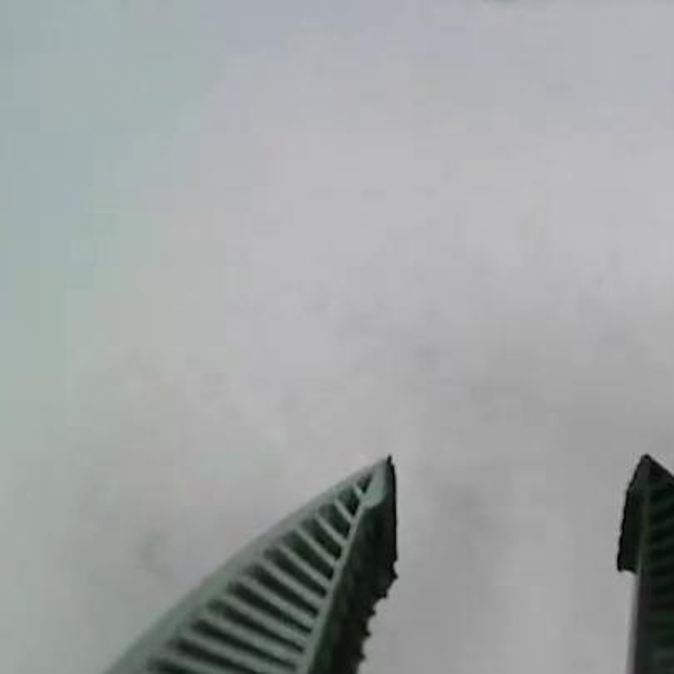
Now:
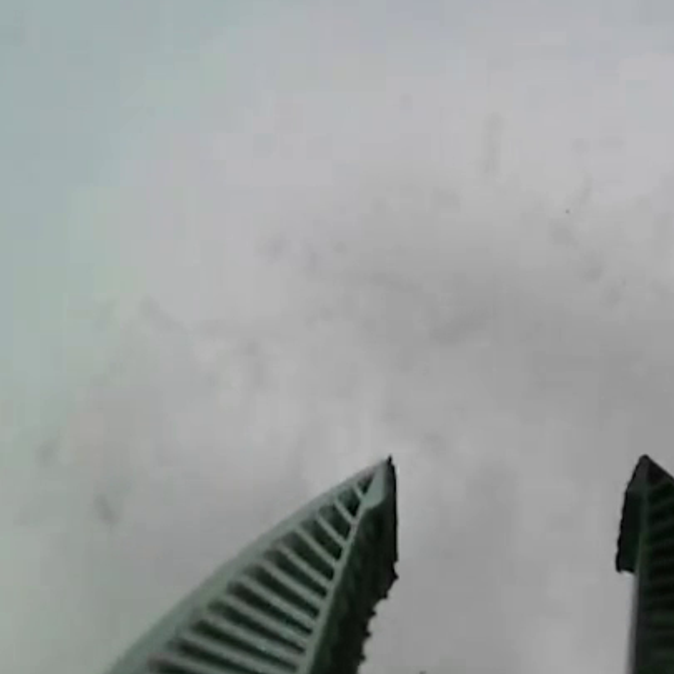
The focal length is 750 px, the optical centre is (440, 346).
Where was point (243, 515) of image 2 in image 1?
hidden
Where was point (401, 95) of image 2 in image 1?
[454, 184]
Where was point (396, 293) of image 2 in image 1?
[445, 364]
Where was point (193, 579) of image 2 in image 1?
hidden
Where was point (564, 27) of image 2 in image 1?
[606, 128]
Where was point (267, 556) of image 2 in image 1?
on the gripper
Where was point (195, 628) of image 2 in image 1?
on the gripper
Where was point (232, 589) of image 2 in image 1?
on the gripper
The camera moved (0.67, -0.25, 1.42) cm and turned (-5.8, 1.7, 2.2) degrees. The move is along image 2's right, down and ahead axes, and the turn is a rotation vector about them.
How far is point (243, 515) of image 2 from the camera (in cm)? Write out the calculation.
Same point in image 1: hidden, so can't triangulate
Depth by eye ≈ 18.6 cm
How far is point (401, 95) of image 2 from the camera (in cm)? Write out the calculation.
Same point in image 1: (454, 184)
Lens distortion: small
With the camera's turn undone = (454, 184) rotated by (5.8, -1.7, -2.2) degrees = (424, 102)
Disparity in x = 424 - 401 = 23 px
Pixels from centre = 424 - 440 = -16 px
Depth = (focal length * move right - pixels from centre * move ahead) / disparity = (750 * 0.67 - (-16) * 1.42) / 23 = (502.5 - (-22.72)) / 23 = 525.22 / 23 = 22.8 cm
